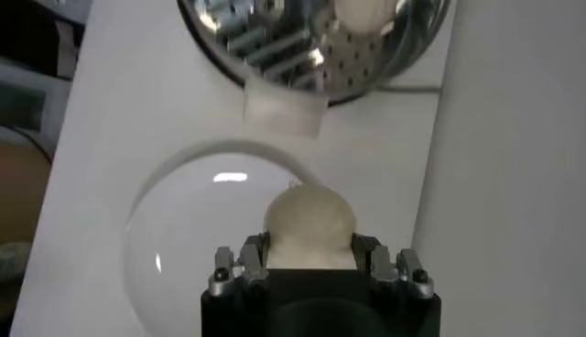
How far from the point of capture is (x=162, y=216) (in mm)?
445

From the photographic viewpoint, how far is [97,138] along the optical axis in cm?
44.2

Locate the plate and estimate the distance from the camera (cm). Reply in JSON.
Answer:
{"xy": [183, 256], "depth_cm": 46.2}

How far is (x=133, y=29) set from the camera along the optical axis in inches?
17.86

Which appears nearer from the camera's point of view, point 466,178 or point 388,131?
point 466,178

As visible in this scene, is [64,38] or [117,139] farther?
[64,38]

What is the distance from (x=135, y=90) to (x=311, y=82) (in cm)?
27.8

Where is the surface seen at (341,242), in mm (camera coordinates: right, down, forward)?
(33, 51, 222)

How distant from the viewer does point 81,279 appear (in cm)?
43.5

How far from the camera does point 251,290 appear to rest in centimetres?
14.4

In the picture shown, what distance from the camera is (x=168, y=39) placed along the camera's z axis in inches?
18.26

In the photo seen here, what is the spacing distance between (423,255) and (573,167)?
0.27 metres

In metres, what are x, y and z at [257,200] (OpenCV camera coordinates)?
(-0.061, 0.044, 0.483)

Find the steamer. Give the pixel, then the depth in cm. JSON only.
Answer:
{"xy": [275, 46], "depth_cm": 34.8}

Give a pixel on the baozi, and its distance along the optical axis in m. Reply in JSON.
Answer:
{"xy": [309, 222], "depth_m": 0.224}

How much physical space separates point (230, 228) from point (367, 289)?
1.168 ft

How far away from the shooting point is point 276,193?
0.49 m

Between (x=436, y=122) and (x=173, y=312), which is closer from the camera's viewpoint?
(x=173, y=312)

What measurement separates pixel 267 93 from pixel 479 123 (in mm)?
376

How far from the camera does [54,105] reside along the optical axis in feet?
2.91
